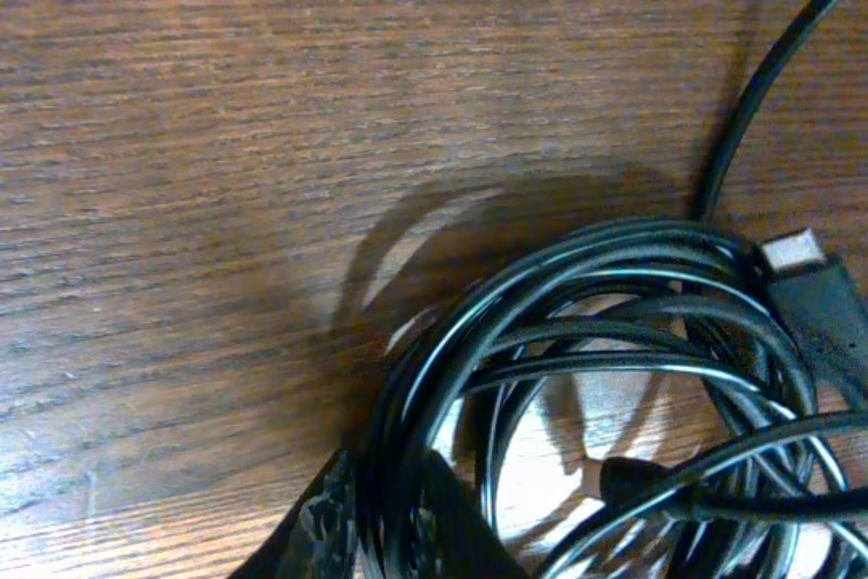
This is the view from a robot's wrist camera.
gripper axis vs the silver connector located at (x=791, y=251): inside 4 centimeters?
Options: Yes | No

No

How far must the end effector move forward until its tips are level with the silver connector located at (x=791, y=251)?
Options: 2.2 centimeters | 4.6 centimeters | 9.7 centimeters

2.2 centimeters

